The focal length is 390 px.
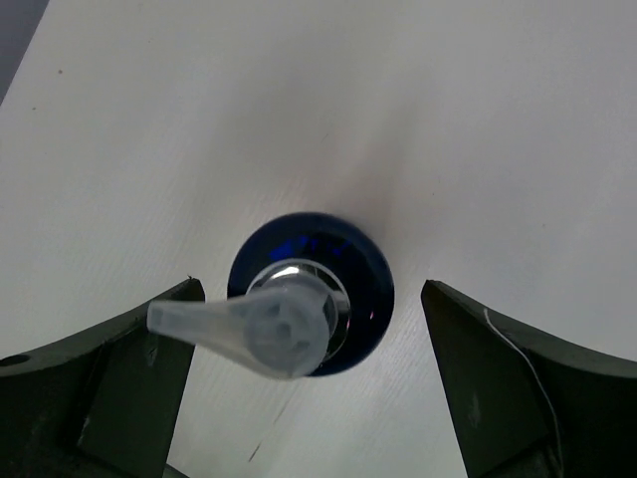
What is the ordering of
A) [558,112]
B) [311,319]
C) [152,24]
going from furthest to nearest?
1. [152,24]
2. [558,112]
3. [311,319]

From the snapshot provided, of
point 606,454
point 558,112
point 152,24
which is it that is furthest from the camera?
point 152,24

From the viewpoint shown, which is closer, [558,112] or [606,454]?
[606,454]

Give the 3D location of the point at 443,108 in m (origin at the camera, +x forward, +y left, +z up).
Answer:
(0.246, -0.079, 0.086)

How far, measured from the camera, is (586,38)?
0.24 metres

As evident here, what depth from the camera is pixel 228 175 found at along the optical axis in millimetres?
260

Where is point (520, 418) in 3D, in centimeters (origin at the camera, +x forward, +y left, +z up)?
(8.1, -4.2, -3.7)

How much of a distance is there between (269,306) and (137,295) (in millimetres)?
221

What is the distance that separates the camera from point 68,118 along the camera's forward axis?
269 millimetres

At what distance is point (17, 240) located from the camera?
27.7 centimetres

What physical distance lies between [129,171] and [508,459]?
10.57 inches

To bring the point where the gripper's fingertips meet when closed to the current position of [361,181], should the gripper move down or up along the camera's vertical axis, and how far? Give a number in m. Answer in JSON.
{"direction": "up", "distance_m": 0.059}

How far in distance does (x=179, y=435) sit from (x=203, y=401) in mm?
31

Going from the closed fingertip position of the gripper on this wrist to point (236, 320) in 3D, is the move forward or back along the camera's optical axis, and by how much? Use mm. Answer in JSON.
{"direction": "back", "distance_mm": 68}

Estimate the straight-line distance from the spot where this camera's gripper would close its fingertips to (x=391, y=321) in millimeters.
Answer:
119

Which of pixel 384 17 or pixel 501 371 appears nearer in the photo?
pixel 501 371

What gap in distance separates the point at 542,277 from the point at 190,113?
0.25 meters

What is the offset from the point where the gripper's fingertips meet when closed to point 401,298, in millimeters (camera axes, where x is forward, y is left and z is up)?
(103, -55, -17)

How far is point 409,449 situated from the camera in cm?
25.5

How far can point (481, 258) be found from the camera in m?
0.25

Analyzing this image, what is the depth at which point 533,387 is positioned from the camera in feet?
0.25

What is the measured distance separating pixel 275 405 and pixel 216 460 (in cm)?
5.9

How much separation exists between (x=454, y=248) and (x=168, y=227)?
0.626ft

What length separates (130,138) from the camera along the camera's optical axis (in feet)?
0.87

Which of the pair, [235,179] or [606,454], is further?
[235,179]

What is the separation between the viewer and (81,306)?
0.27 meters

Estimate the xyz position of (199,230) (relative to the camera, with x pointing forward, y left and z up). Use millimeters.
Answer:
(263, 82, 8)
